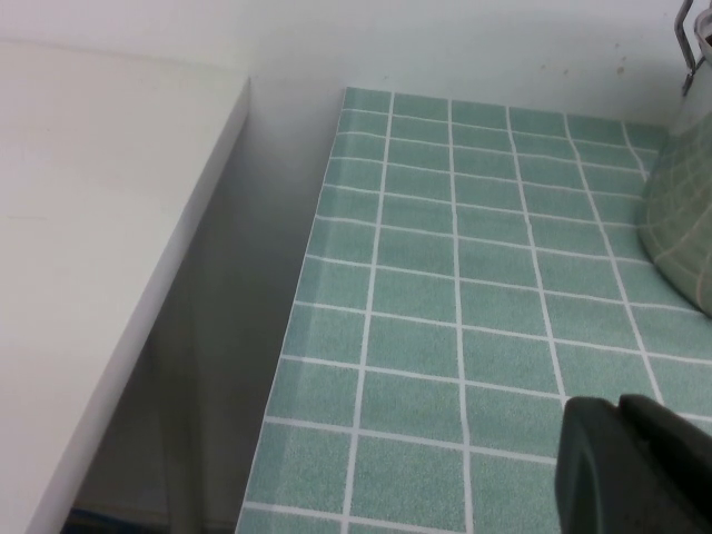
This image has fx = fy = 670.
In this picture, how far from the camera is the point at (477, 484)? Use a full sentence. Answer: The depth of the point at (477, 484) is 28.5 centimetres.
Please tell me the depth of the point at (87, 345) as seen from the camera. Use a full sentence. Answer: The distance between the camera and the point at (87, 345) comes out to 32.9 centimetres.
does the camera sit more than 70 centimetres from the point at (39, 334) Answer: No.
